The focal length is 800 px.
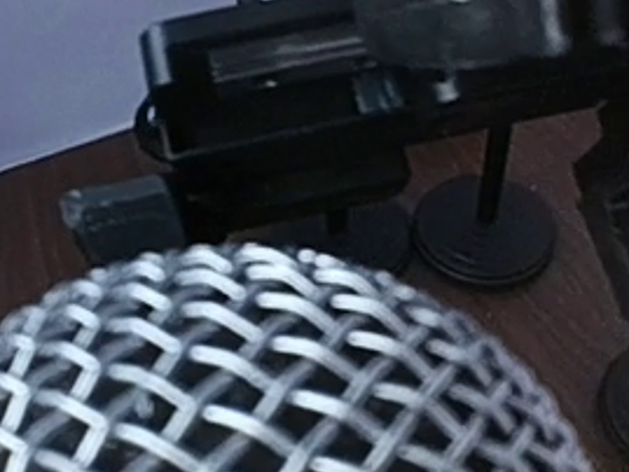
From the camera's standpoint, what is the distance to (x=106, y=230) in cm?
12.9

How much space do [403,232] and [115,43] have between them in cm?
32.8

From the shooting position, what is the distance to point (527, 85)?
0.14 metres

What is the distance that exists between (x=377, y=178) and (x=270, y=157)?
1.11 inches

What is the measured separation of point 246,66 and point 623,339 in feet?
1.56

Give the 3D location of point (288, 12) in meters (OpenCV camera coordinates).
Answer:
(-0.004, -0.040, 0.138)

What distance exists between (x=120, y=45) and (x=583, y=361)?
491mm

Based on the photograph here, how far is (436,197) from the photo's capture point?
2.023ft

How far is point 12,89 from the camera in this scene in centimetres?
69.6

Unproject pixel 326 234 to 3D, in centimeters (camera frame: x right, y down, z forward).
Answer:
(0.9, -0.1, 58.9)

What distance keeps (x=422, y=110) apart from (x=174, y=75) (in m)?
0.05

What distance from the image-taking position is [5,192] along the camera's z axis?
0.66 metres

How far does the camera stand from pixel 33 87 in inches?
27.70

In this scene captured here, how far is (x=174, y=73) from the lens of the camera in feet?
0.45

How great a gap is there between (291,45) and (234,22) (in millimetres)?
11

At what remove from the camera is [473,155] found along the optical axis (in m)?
0.68

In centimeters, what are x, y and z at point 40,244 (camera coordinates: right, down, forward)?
(-22.0, 0.8, 61.4)

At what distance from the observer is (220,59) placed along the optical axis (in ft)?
0.46
